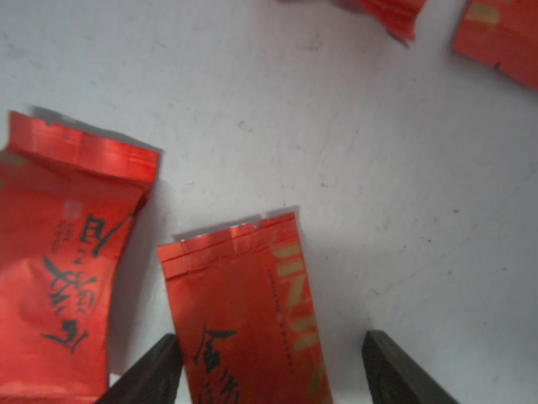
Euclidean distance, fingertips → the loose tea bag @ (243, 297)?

Around 2.5 centimeters to the loose tea bag @ (243, 297).

